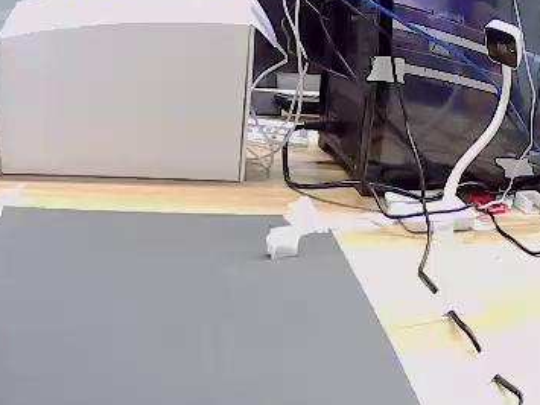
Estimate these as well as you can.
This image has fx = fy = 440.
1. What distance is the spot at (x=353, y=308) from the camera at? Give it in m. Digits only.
0.313
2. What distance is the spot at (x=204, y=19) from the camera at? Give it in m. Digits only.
0.450
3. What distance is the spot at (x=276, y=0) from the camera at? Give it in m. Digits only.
0.617
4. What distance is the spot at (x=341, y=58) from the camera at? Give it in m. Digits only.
0.521
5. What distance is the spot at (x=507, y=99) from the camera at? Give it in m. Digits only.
0.430
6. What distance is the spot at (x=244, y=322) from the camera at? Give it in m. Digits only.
0.291
